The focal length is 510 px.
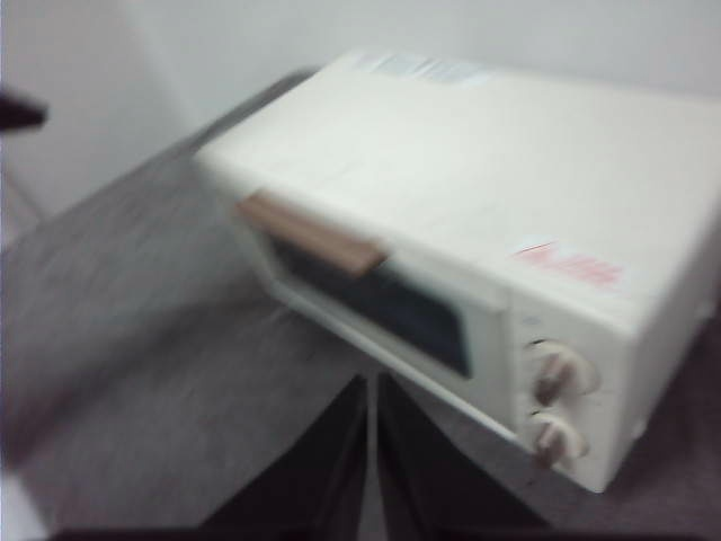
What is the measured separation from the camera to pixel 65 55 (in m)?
1.272

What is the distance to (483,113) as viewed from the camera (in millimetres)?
374

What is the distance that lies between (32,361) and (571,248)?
0.596 m

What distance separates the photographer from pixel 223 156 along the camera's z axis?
416mm

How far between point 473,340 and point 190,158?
2.282ft

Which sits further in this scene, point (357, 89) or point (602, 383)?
point (357, 89)

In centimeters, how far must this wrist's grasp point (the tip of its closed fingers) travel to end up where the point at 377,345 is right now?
33.9

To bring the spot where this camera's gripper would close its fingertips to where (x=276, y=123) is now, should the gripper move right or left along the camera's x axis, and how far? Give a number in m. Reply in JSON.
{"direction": "left", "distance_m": 0.080}

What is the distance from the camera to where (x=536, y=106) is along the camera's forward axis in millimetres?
366

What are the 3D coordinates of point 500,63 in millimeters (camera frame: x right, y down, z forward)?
(167, -261, 649)

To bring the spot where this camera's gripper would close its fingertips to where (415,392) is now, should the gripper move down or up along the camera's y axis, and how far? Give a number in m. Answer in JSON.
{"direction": "down", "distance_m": 0.081}

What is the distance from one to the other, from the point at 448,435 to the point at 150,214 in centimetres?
56.5

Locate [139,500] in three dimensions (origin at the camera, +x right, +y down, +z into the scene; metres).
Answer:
(-0.195, 0.197, 0.433)

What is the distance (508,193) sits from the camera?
303mm

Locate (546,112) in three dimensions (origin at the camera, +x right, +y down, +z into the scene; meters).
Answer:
(0.124, -0.110, 0.357)

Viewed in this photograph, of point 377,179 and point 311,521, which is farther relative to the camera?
point 377,179

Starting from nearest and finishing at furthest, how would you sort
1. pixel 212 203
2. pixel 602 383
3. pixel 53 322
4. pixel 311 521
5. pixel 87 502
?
pixel 311 521 < pixel 602 383 < pixel 87 502 < pixel 53 322 < pixel 212 203

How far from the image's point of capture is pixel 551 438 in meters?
0.307

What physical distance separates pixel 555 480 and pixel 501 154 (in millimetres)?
240

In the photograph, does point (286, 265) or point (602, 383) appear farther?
point (286, 265)

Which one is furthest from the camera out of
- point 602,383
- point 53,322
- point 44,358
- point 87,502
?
point 53,322

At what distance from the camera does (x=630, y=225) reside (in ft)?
0.865

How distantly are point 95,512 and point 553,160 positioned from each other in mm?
458

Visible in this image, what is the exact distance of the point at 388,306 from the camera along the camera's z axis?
38.4 cm

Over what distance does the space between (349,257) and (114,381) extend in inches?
14.25

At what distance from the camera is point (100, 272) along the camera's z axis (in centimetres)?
68.0

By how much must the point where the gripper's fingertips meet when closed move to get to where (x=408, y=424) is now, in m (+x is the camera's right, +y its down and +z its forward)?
(0.006, -0.001, -0.029)
